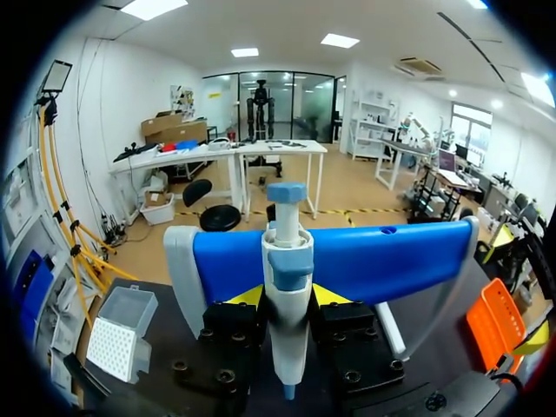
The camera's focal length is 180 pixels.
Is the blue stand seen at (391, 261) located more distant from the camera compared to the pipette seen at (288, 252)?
Yes.
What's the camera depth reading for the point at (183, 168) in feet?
8.5 ft.
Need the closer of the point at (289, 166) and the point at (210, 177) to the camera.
The point at (210, 177).
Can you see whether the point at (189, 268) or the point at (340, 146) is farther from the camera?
The point at (340, 146).
